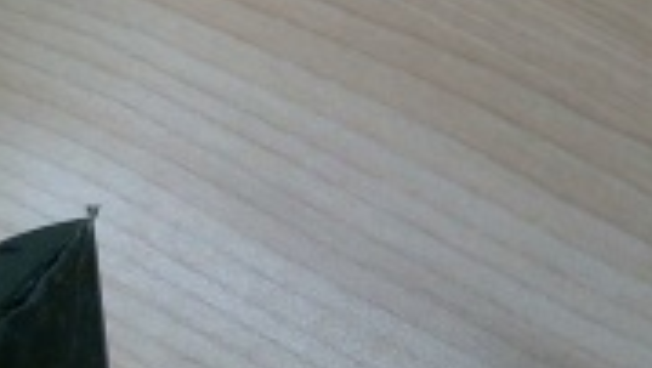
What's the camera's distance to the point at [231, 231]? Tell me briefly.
The distance from the camera to the point at [231, 231] is 0.148 m.
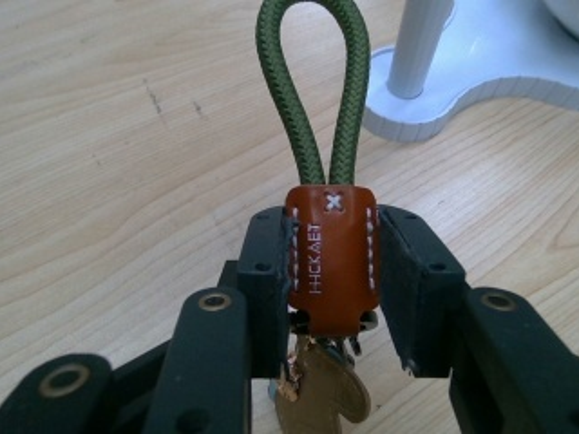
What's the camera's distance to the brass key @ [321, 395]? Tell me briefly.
The distance from the camera to the brass key @ [321, 395] is 0.099 m.
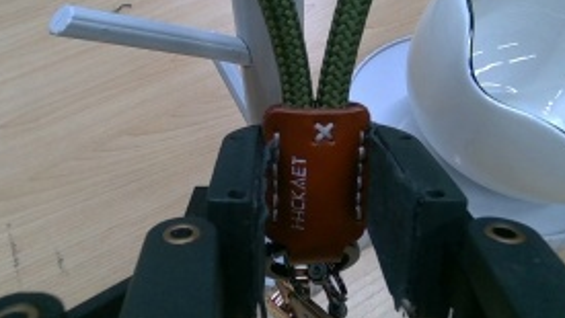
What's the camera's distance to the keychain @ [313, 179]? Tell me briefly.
The distance from the camera to the keychain @ [313, 179] is 0.093 m.
